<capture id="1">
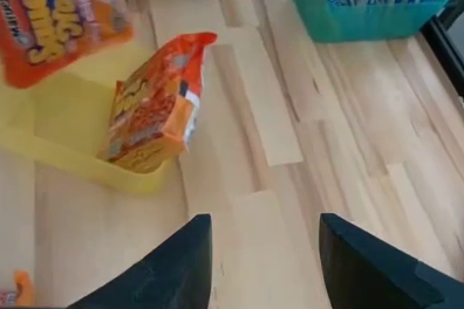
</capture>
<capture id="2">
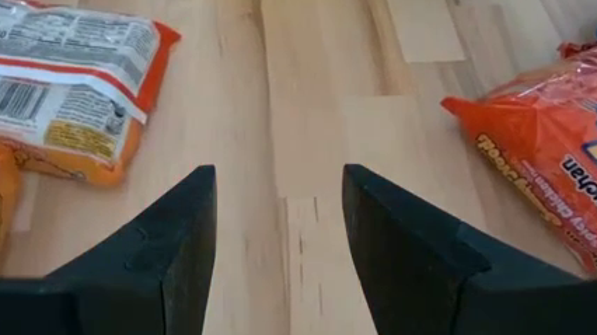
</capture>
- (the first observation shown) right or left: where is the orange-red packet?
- left
